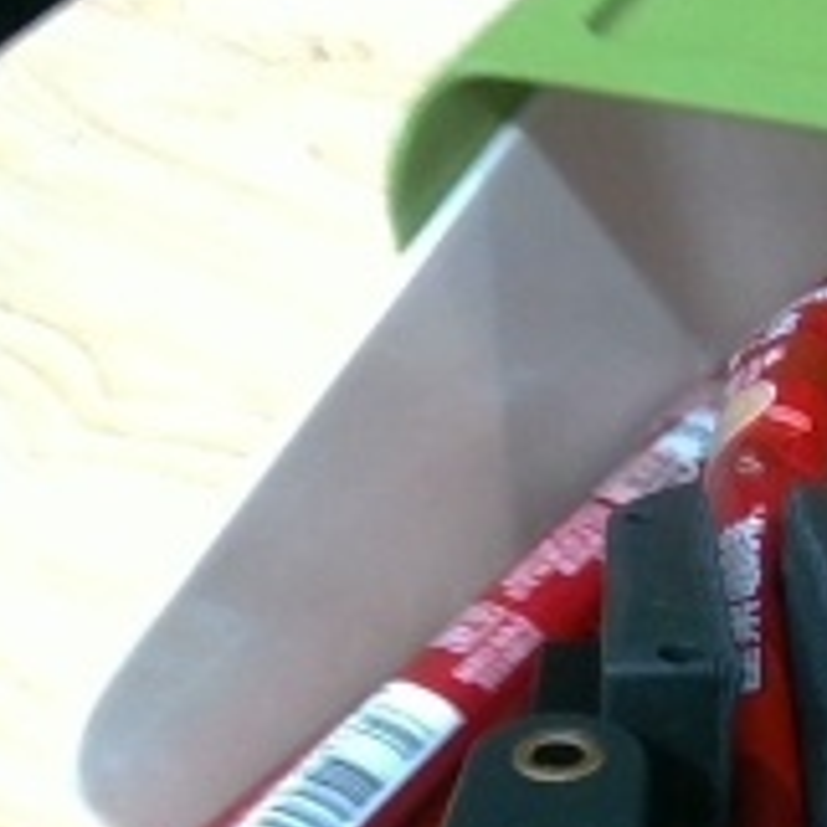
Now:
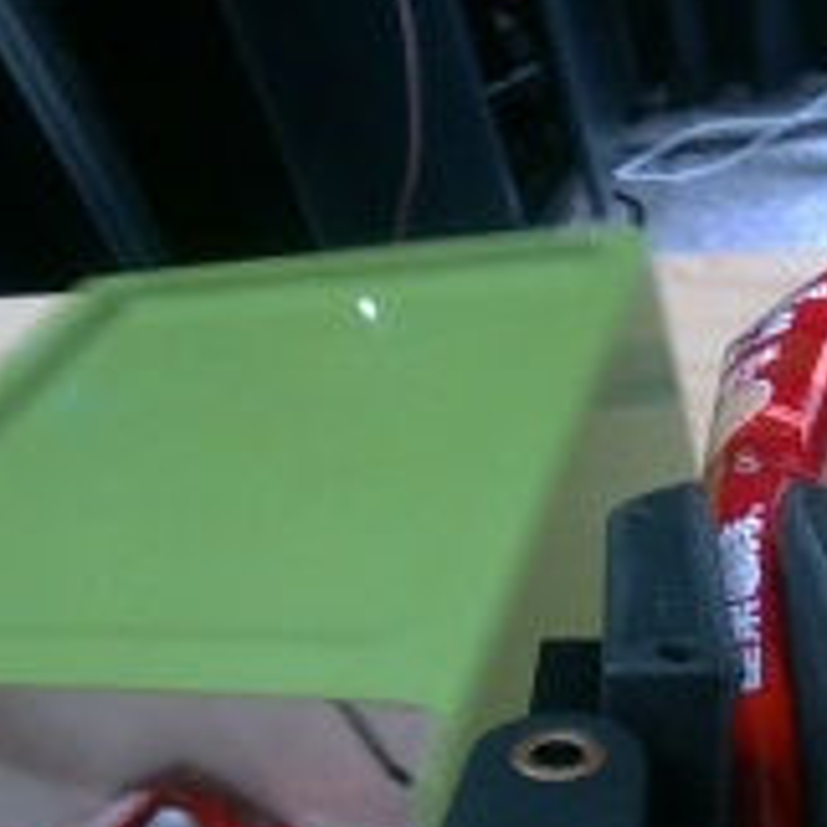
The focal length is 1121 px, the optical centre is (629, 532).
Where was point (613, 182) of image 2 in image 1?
out of view
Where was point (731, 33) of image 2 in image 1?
out of view
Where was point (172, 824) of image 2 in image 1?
hidden
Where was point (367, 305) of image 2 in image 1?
out of view
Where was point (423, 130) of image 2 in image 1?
out of view
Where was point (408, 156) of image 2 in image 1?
out of view
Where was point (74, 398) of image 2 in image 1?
out of view
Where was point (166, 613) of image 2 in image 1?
out of view
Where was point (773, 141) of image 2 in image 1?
out of view
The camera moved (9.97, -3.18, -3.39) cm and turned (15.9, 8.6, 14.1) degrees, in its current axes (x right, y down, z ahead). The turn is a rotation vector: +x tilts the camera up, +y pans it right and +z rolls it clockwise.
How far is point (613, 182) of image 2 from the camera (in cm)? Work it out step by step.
In image 1: out of view, so can't triangulate
Depth ≈ 187.2 cm
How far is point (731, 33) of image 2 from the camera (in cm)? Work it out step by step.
In image 1: out of view, so can't triangulate
Depth ≈ 189.3 cm
